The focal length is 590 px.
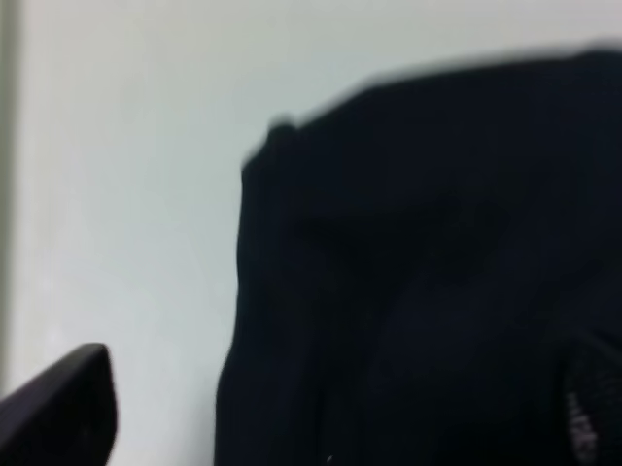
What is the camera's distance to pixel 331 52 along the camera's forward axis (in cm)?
21.3

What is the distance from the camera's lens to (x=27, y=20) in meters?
0.205

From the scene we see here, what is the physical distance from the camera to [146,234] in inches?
7.62

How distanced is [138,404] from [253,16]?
5.40 inches

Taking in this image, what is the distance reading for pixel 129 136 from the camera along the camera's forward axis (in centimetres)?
19.9

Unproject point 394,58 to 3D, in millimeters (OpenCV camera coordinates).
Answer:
(30, -61, 213)

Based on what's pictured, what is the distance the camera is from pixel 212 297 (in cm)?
19.2

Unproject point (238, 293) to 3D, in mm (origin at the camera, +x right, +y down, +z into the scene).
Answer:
(-23, 21, 192)

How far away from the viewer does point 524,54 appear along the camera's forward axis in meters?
0.215

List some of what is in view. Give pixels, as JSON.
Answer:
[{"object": "black shirt", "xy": [428, 272]}]

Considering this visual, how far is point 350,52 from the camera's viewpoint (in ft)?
0.699

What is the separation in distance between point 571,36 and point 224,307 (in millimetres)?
160

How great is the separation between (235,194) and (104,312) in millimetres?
56

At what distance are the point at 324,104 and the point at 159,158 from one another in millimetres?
60

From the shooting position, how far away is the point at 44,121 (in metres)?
0.198
